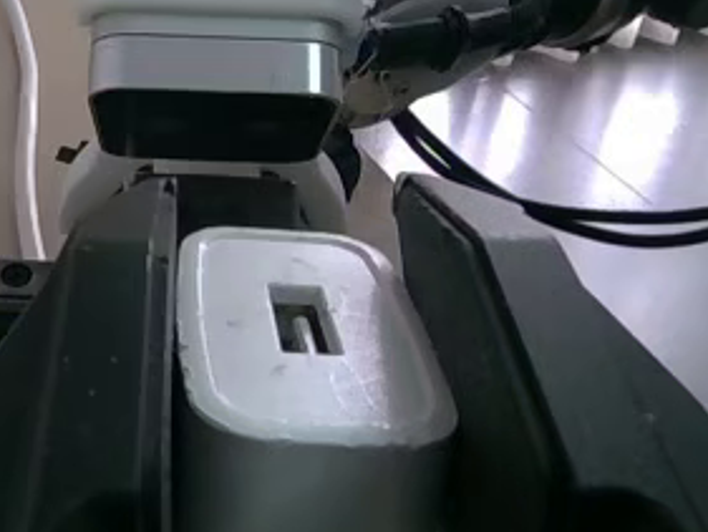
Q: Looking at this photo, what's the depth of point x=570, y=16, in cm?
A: around 32.1 cm
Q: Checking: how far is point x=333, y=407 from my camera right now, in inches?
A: around 3.1 in
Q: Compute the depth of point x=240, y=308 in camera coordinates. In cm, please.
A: around 8.8 cm
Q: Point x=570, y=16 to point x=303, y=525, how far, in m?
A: around 0.271 m
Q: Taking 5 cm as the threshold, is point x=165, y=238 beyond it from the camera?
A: yep
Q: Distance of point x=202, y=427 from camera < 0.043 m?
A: nope
